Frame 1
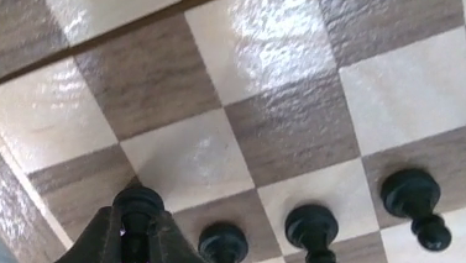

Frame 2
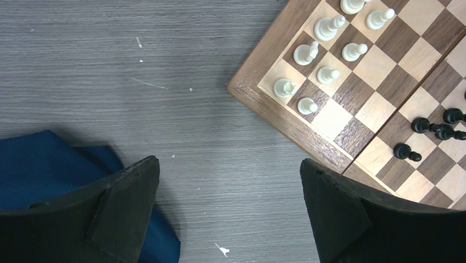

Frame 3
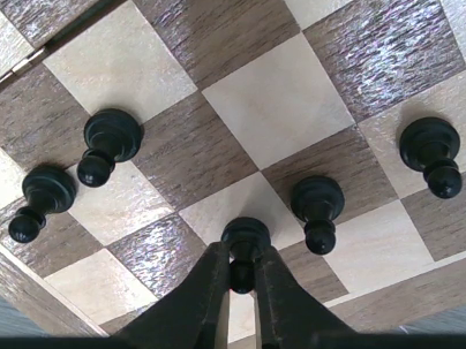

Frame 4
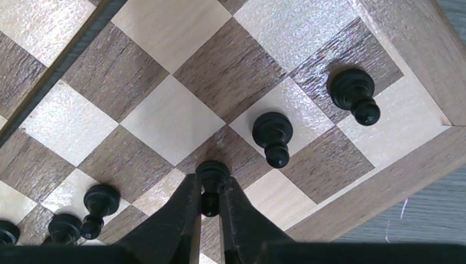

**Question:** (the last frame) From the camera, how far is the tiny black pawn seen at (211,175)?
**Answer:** It's roughly 6.0 inches from the lens.

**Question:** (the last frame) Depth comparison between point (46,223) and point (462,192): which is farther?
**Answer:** It would be point (462,192).

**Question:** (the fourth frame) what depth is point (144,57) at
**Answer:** About 5.2 inches.

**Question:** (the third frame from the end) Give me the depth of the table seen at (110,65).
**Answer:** Maybe 9.2 inches.

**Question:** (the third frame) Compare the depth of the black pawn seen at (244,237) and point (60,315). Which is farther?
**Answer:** Point (60,315) is more distant.

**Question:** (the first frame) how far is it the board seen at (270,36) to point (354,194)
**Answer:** That's roughly 2.3 inches.

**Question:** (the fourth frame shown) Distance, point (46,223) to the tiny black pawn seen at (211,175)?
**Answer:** I'd say 3.4 inches.

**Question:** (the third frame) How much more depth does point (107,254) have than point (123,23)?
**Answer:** About 1.8 inches further away.

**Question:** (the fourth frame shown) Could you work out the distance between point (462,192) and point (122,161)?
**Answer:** 7.0 inches or so.

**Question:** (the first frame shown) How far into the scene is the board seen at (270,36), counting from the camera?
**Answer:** The depth is 5.3 inches.

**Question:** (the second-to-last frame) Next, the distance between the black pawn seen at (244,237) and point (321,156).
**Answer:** Roughly 1.4 inches.

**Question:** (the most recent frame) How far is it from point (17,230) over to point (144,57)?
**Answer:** They're about 4.4 inches apart.

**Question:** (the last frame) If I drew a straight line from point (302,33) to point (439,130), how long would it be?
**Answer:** 2.8 inches

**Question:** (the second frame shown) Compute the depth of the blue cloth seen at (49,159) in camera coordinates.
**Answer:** Roughly 8.2 inches from the viewpoint.

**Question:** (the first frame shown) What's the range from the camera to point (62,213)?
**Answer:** It's about 6.3 inches away.

